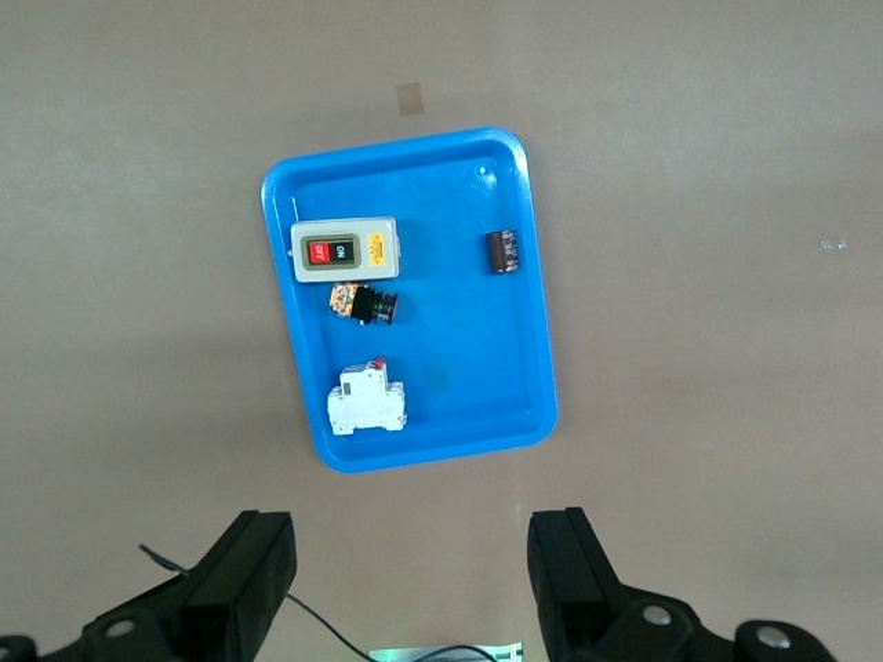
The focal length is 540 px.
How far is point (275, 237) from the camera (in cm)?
53.2
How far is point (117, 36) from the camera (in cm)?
51.8
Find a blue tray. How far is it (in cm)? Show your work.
Location: (464, 344)
Edges: (388, 144), (438, 458)
Size in pixels = √((438 - 388)² + (458 - 144)²) = 318 px
Actual size ≈ 33.1 cm
Depth = focal length · actual size / size in pixels = 540 · 33.1 / 318 = 56.2 cm
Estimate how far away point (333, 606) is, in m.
0.649
